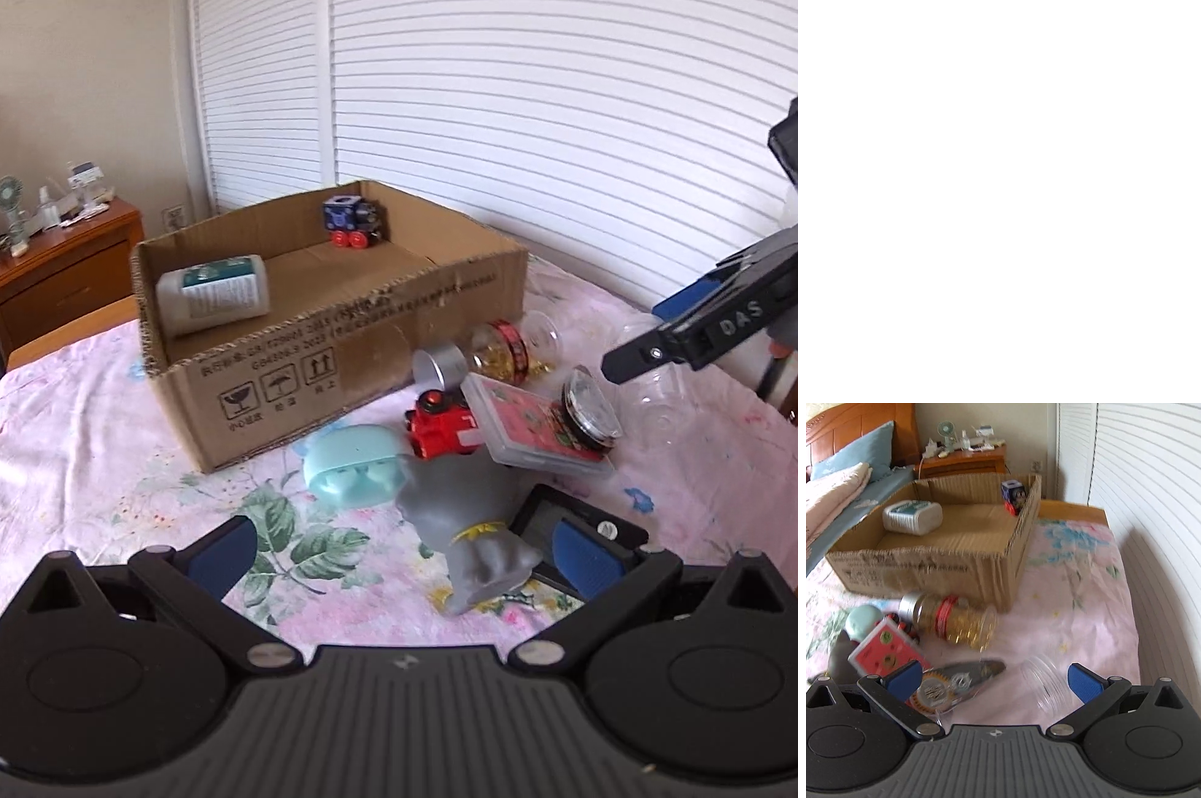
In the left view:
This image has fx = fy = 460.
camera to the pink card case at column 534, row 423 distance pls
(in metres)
0.232 metres

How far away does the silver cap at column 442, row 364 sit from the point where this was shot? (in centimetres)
26.4 centimetres

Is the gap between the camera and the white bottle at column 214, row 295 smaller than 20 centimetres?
No

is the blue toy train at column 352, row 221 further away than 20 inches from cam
No

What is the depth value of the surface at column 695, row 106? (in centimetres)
33.8 centimetres

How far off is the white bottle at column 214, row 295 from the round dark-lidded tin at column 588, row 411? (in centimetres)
26.5 centimetres

